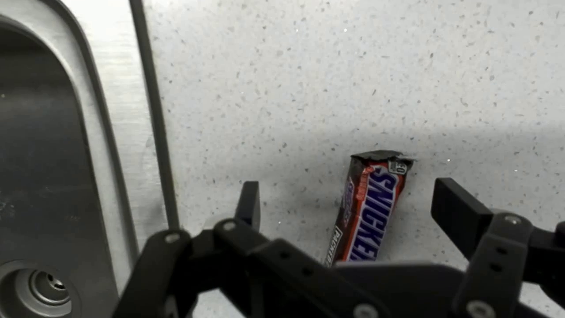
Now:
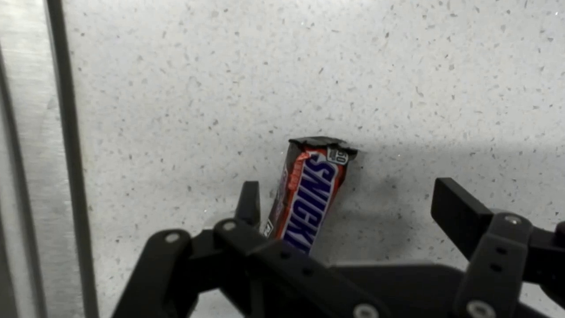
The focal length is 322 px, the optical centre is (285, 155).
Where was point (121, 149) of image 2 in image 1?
[206, 175]
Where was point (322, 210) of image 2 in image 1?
[387, 215]
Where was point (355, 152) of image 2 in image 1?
[412, 161]
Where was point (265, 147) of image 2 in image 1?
[328, 163]
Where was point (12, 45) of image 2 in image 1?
[115, 96]
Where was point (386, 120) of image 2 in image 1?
[435, 130]
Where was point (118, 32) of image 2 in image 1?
[200, 76]
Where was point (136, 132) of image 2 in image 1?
[218, 159]
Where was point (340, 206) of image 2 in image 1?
[398, 209]
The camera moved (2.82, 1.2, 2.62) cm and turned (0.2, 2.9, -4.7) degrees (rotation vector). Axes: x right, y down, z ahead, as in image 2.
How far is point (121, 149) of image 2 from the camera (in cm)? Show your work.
Same point in image 1: (206, 175)
Lens distortion: small
With the camera's turn undone = (206, 175) rotated by (-0.2, -2.9, 4.7) degrees = (187, 169)
Parallax in x = 187 - 121 = 66 px
Pixels from centre = 187 - 285 = -98 px
Depth = (focal length * move right - pixels from centre * move ahead) / parallax = (322 * 2.82 - (-98) * 2.62) / 66 = (908.04 - (-256.76)) / 66 = 1164.8 / 66 = 17.6 cm
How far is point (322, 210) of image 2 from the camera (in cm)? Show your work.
Same point in image 1: (387, 215)
Lens distortion: small
With the camera's turn undone = (387, 215) rotated by (-0.2, -2.9, 4.7) degrees = (364, 223)
Parallax in x = 364 - 322 = 42 px
Pixels from centre = 364 - 285 = 79 px
Depth = (focal length * move right - pixels from centre * move ahead) / parallax = (322 * 2.82 - 79 * 2.62) / 42 = (908.04 - 206.98) / 42 = 701.06 / 42 = 16.7 cm
